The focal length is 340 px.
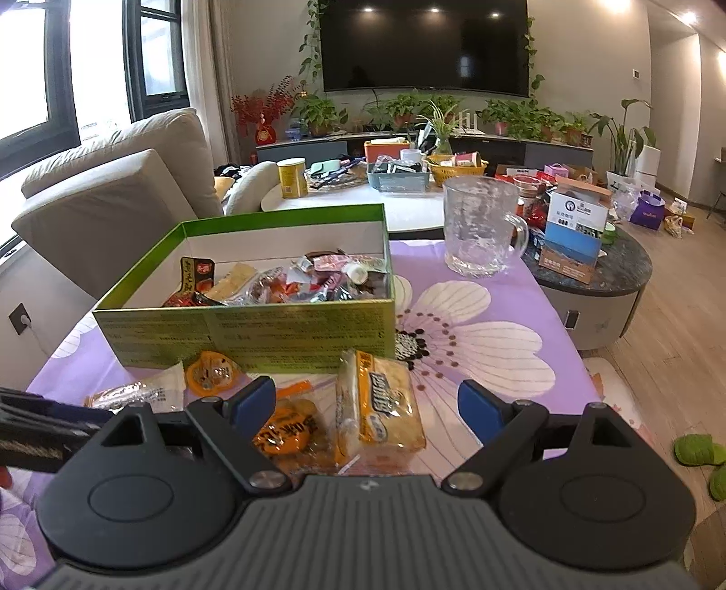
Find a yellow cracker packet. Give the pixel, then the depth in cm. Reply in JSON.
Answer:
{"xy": [381, 403], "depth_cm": 18.5}

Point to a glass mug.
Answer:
(480, 226)

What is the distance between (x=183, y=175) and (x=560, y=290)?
2.874 ft

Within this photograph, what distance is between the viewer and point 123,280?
0.923 feet

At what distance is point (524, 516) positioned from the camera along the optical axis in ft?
0.135

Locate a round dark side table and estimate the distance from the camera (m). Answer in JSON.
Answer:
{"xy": [612, 272], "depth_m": 0.700}

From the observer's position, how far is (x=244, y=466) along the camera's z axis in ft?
0.197

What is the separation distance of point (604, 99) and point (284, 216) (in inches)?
119.79

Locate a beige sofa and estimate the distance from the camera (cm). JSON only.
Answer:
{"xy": [105, 204], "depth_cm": 50.6}

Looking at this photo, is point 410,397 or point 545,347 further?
point 545,347

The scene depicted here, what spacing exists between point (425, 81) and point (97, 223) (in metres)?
2.271

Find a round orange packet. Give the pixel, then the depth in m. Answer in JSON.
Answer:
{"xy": [210, 371], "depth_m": 0.246}

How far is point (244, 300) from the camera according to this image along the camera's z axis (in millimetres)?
276

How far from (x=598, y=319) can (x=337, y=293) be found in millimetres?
754

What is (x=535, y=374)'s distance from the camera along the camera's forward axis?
0.242 m

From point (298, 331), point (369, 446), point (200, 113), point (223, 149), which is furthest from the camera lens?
point (223, 149)

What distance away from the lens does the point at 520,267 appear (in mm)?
379

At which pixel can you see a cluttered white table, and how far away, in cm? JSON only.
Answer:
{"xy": [408, 199], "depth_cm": 88.5}

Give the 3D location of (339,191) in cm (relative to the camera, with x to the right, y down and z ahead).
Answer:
(-8.4, -34.3, 99.1)

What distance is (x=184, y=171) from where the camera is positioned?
1.968ft

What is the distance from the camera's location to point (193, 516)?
4.0 centimetres

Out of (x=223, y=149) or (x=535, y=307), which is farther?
(x=223, y=149)

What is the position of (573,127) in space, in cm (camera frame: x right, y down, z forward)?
(160.2, -136.3, 198.6)
